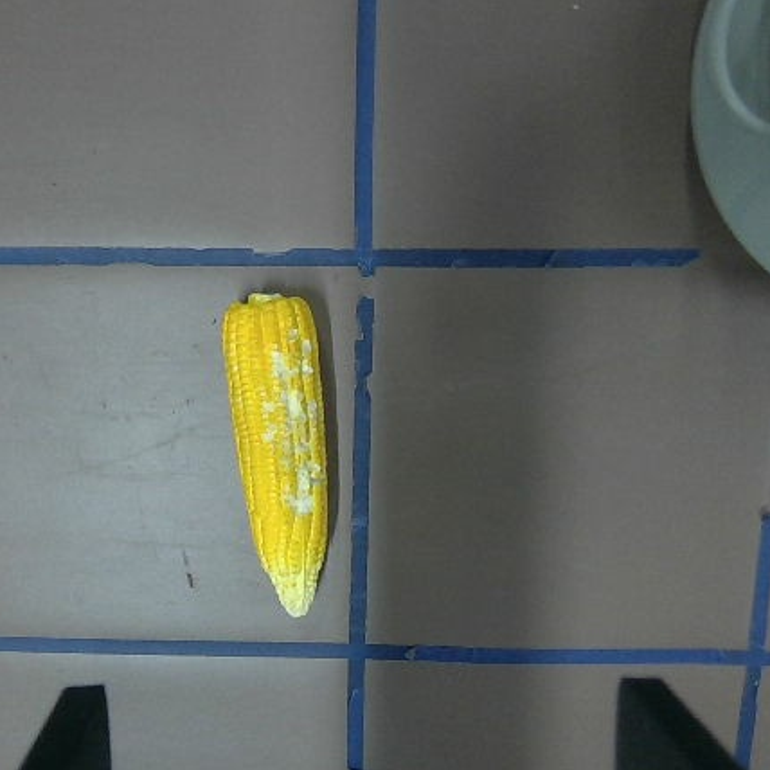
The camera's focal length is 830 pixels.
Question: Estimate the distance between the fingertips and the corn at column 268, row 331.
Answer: Looks like 30.2 cm.

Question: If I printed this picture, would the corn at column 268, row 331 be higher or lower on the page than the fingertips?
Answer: The corn at column 268, row 331 is higher in the picture.

